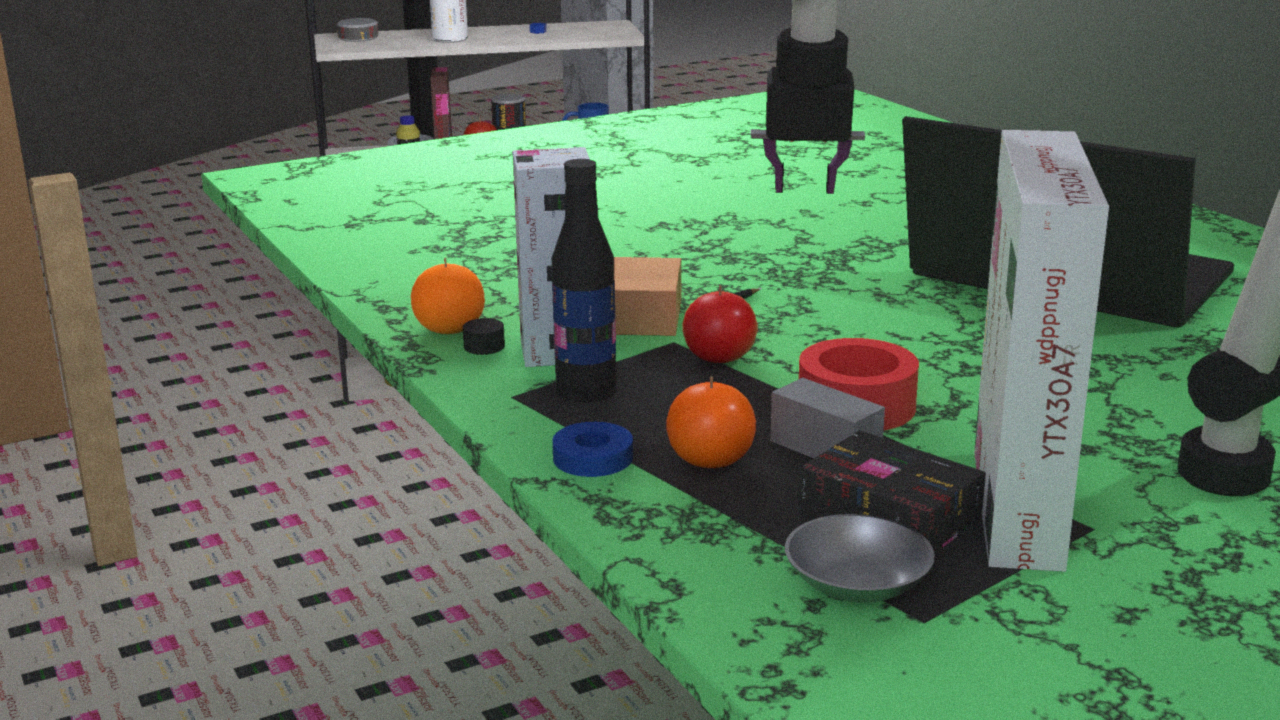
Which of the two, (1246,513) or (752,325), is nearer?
(1246,513)

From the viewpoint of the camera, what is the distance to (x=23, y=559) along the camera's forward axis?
277.2 cm

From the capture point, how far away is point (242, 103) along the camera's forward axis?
17.610ft

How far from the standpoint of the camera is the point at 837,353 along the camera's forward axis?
147.7 centimetres

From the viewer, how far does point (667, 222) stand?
78.13 inches

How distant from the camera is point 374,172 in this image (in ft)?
7.250

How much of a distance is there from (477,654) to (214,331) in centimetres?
161.1

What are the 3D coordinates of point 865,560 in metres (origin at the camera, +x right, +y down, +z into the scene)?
(0.177, 0.157, 1.192)

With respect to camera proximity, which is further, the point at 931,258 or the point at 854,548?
the point at 931,258

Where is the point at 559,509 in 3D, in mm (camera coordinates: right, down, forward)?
(-68, 126, 1282)

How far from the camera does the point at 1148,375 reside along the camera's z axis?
152.3 centimetres

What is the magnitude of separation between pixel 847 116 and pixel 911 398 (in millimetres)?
315

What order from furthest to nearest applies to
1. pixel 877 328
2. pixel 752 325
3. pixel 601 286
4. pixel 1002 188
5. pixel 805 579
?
pixel 877 328 → pixel 752 325 → pixel 601 286 → pixel 1002 188 → pixel 805 579

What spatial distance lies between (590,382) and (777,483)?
0.784ft

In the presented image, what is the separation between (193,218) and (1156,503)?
3813 mm

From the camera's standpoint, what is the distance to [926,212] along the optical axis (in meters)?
1.735

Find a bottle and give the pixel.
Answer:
(583, 293)

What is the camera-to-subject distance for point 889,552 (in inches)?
46.89
